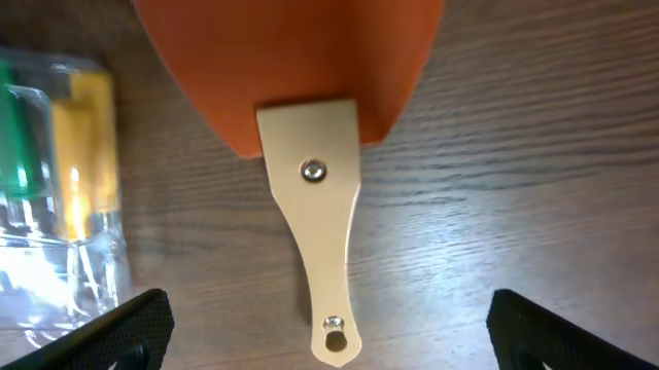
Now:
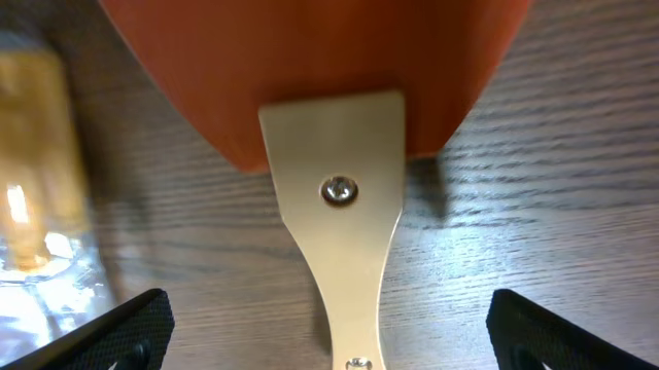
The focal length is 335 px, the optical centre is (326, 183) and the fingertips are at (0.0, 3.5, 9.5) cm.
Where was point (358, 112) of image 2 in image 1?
[326, 114]
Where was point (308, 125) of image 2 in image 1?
[291, 122]
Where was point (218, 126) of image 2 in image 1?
[226, 123]
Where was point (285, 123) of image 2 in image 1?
[276, 122]
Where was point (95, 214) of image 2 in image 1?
[123, 199]
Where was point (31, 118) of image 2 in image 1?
[91, 117]
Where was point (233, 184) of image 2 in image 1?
[232, 172]
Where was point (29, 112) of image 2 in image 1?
[90, 114]
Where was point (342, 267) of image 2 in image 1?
[317, 233]
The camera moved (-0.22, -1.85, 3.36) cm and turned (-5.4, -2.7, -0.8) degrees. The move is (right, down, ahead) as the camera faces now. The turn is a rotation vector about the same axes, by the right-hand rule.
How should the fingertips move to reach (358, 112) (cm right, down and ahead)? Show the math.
In image 1: (326, 114)
Lens distortion: small
Corrected for the turn = (326, 114) rotated by (5.4, 2.7, 0.8) degrees = (343, 80)
Parallax in y = 80 − 112 = -32 px
Pixels from centre = 80 − 183 = -103 px
Depth = (focal length × move down − pixels from centre × move ahead) ÷ parallax = (335 × (-1.85) − (-103) × 3.36) ÷ (-32) = (-619.75 − (-346.08)) ÷ (-32) = -273.67 ÷ (-32) = 8.6 cm
Right of the camera = (x − centre x) × depth ÷ focal length = (358 − 326) × 8.6 ÷ 335 = 0.8 cm
Down from the camera = (y − centre y) × depth ÷ focal length = (112 − 183) × 8.6 ÷ 335 = -1.8 cm
Offset = (right, down, depth) − fingertips = (0.8, -1.8, 8.6) − (0.0, 3.5, 9.5) = (0.8, -5.3, -0.9) cm
Between the fingers? no
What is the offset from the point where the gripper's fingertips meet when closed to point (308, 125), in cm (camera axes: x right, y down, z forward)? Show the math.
In image 1: (291, 122)
Lens distortion: small
Corrected for the turn = (291, 122) rotated by (5.4, 2.7, 0.8) degrees = (307, 89)
Parallax in y = 89 − 125 = -36 px
Pixels from centre = 89 − 183 = -94 px
Depth = (focal length × move down − pixels from centre × move ahead) ÷ parallax = (335 × (-1.85) − (-94) × 3.36) ÷ (-36) = (-619.75 − (-315.84)) ÷ (-36) = -303.91 ÷ (-36) = 8.4 cm
Right of the camera = (x − centre x) × depth ÷ focal length = (308 − 326) × 8.4 ÷ 335 = -0.5 cm
Down from the camera = (y − centre y) × depth ÷ focal length = (125 − 183) × 8.4 ÷ 335 = -1.5 cm
Offset = (right, down, depth) − fingertips = (-0.5, -1.5, 8.4) − (0.0, 3.5, 9.5) = (-0.5, -5.0, -1.1) cm
Between the fingers? no
